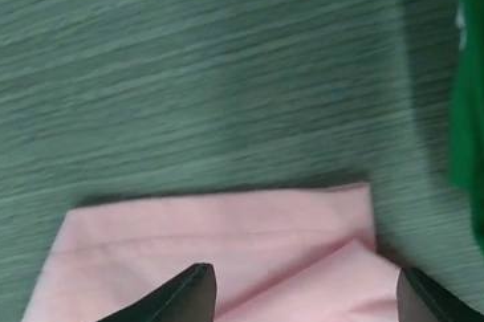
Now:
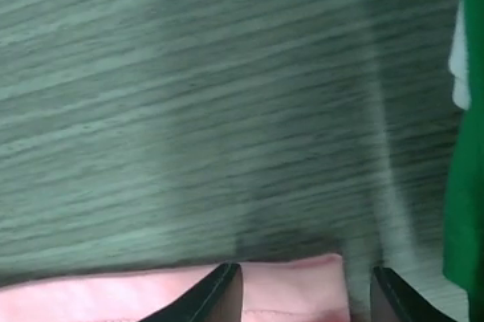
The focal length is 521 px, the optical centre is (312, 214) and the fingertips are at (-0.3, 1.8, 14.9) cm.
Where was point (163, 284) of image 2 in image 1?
[225, 205]
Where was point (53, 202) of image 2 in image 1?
[145, 133]
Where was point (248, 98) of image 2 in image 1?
[301, 49]
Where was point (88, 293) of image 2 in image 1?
[165, 211]
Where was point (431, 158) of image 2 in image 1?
[444, 99]
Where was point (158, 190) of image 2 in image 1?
[228, 123]
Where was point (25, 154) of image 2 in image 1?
[127, 93]
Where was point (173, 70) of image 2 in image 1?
[244, 27]
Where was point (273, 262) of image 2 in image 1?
[313, 188]
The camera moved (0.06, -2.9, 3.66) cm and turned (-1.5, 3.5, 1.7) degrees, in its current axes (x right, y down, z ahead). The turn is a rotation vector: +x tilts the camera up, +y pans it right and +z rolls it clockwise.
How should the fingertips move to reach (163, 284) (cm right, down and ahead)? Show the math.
In image 1: (225, 205)
Lens distortion: small
With the camera's turn undone = (225, 205) rotated by (1.5, -3.5, -1.7) degrees = (191, 194)
Disparity in y = 194 − 284 = -90 px
Pixels from centre = 194 − 214 = -20 px
Depth = (focal length × move down − pixels from centre × move ahead) / disparity = (521 × (-2.9) − (-20) × 3.66) / (-90) = (-1510.9 − (-73.2)) / (-90) = -1437.7 / (-90) = 16.0 cm
Right of the camera = (x − centre x) × depth / focal length = (163 − 312) × 16.0 / 521 = -4.6 cm
Down from the camera = (y − centre y) × depth / focal length = (284 − 214) × 16.0 / 521 = 2.1 cm
From the fingertips = (right, down, depth) − fingertips = (-4.6, 2.1, 16.0) − (-0.3, 1.8, 14.9) = (-4.3, 0.3, 1.1) cm
Between the fingers? maybe
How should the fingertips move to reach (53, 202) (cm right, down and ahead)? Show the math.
In image 1: (145, 133)
Lens distortion: small
With the camera's turn undone = (145, 133) rotated by (1.5, -3.5, -1.7) degrees = (106, 123)
Disparity in y = 123 − 202 = -79 px
Pixels from centre = 123 − 214 = -91 px
Depth = (focal length × move down − pixels from centre × move ahead) / disparity = (521 × (-2.9) − (-91) × 3.66) / (-79) = (-1510.9 − (-333.06)) / (-79) = -1177.84 / (-79) = 14.9 cm
Right of the camera = (x − centre x) × depth / focal length = (53 − 312) × 14.9 / 521 = -7.4 cm
Down from the camera = (y − centre y) × depth / focal length = (202 − 214) × 14.9 / 521 = -0.3 cm
From the fingertips = (right, down, depth) − fingertips = (-7.4, -0.3, 14.9) − (-0.3, 1.8, 14.9) = (-7.1, -2.1, 0.0) cm
Between the fingers? no
